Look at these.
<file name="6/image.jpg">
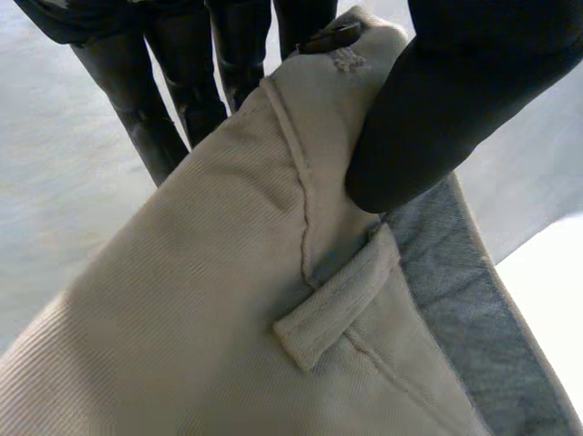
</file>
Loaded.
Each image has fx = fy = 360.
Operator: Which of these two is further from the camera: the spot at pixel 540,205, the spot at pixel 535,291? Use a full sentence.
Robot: When the spot at pixel 540,205 and the spot at pixel 535,291 are compared by camera distance, the farther is the spot at pixel 540,205.
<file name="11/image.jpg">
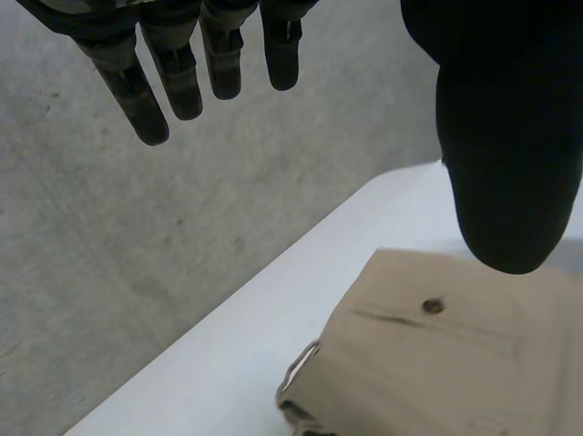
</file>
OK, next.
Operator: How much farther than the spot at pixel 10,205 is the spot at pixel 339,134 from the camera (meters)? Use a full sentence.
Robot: Compared with the spot at pixel 10,205, the spot at pixel 339,134 is farther from the lens by 0.38 metres.
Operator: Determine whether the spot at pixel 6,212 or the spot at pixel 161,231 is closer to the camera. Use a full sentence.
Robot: Looking at the spot at pixel 6,212 and the spot at pixel 161,231, what sits nearer the lens is the spot at pixel 6,212.
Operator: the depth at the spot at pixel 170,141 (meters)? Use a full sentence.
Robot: The spot at pixel 170,141 lies at roughly 0.63 metres from the camera.
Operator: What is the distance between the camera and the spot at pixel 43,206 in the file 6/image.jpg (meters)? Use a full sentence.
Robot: The distance between the lens and the spot at pixel 43,206 in the file 6/image.jpg is 0.54 metres.
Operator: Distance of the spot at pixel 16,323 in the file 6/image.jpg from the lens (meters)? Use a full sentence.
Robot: From where the picture was taken, the spot at pixel 16,323 in the file 6/image.jpg is about 0.50 metres away.
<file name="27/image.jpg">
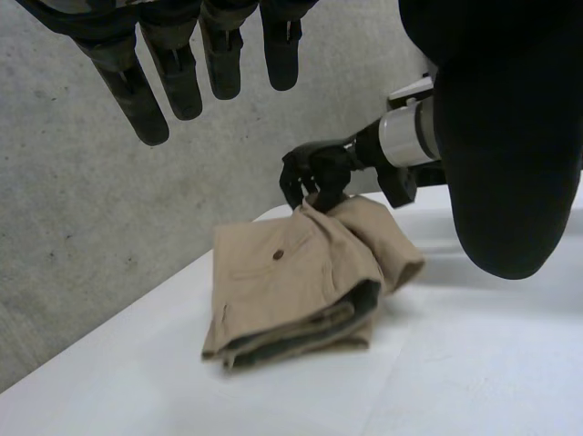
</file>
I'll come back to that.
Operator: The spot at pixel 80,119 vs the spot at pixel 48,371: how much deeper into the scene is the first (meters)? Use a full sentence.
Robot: The spot at pixel 80,119 is farther from the camera than the spot at pixel 48,371 by 0.09 metres.
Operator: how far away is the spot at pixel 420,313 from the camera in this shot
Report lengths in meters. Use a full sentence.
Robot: Relative to the camera, the spot at pixel 420,313 sits at a depth of 0.39 metres.
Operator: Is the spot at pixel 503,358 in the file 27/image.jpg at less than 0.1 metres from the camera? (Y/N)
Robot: N
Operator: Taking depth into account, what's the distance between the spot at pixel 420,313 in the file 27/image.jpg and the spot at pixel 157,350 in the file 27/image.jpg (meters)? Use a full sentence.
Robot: The actual distance between the spot at pixel 420,313 in the file 27/image.jpg and the spot at pixel 157,350 in the file 27/image.jpg is close to 0.35 metres.
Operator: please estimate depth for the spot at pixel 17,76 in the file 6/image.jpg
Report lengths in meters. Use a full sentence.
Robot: The range from the camera to the spot at pixel 17,76 in the file 6/image.jpg is 0.55 metres.
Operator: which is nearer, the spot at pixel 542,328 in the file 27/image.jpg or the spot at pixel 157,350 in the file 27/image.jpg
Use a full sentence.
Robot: Of the spot at pixel 542,328 in the file 27/image.jpg and the spot at pixel 157,350 in the file 27/image.jpg, nearest the camera position is the spot at pixel 542,328 in the file 27/image.jpg.
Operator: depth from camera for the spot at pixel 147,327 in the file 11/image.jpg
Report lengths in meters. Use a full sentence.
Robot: From where the picture was taken, the spot at pixel 147,327 in the file 11/image.jpg is about 0.59 metres away.
